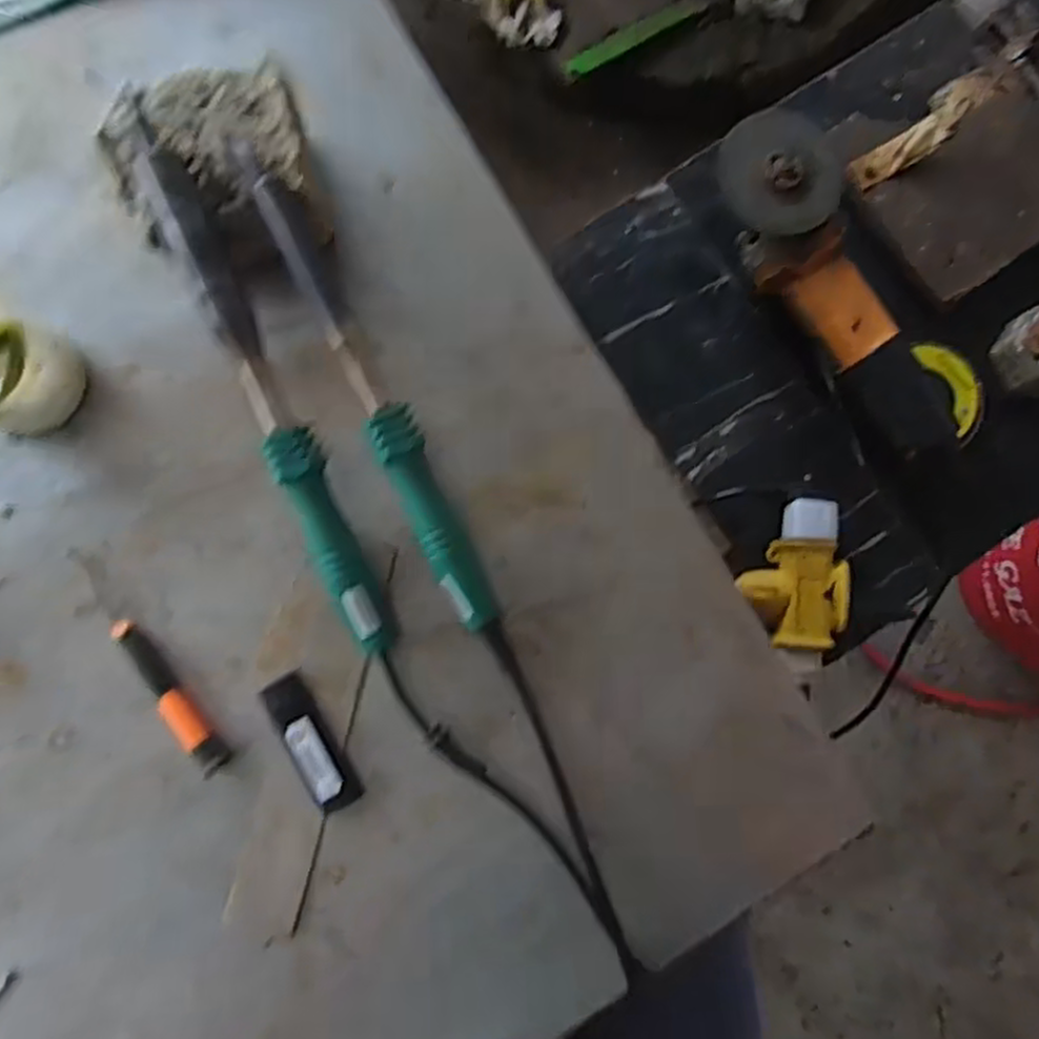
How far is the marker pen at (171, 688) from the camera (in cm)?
43.4
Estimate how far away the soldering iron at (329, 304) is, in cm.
42.0
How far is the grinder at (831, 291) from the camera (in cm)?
62.1
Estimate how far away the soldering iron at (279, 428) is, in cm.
41.1
